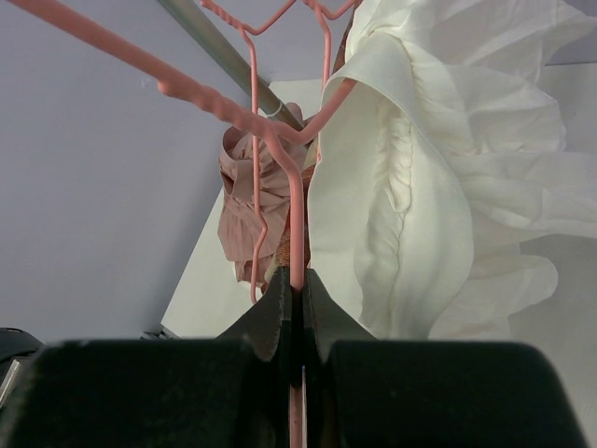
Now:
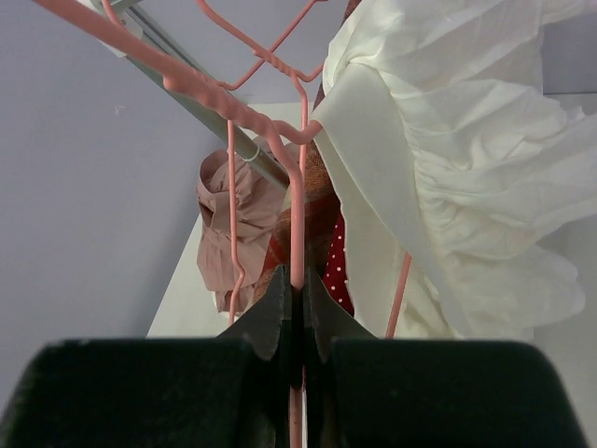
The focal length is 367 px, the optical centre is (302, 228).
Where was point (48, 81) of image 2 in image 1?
[77, 53]
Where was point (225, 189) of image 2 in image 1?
[247, 158]
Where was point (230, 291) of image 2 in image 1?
[250, 262]
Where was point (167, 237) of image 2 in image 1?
[189, 212]
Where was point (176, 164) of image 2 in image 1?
[199, 140]
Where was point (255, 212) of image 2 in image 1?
[275, 180]
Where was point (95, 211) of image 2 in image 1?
[120, 183]
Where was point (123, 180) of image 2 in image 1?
[147, 154]
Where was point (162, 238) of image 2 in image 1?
[184, 213]
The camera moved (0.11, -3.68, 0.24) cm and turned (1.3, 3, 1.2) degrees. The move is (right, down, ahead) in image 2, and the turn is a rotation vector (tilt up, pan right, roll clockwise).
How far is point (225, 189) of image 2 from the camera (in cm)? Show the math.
In image 1: (247, 158)
Lens distortion: small
With the camera's turn undone = (247, 158) rotated by (-1.3, -3, -1.2) degrees = (226, 167)
Disparity in y = 167 - 189 = -22 px
Pixels from centre = 167 - 228 = -61 px
Depth = (focal length * move down - pixels from centre * move ahead) / disparity = (367 * (-3.68) - (-61) * 0.24) / (-22) = (-1350.56 - (-14.64)) / (-22) = -1335.92 / (-22) = 60.7 cm
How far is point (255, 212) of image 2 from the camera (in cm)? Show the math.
In image 1: (275, 180)
Lens distortion: small
With the camera's turn undone = (275, 180) rotated by (-1.3, -3, -1.2) degrees = (255, 189)
Disparity in y = 189 - 212 = -23 px
Pixels from centre = 189 - 228 = -39 px
Depth = (focal length * move down - pixels from centre * move ahead) / disparity = (367 * (-3.68) - (-39) * 0.24) / (-23) = (-1350.56 - (-9.36)) / (-23) = -1341.2 / (-23) = 58.3 cm
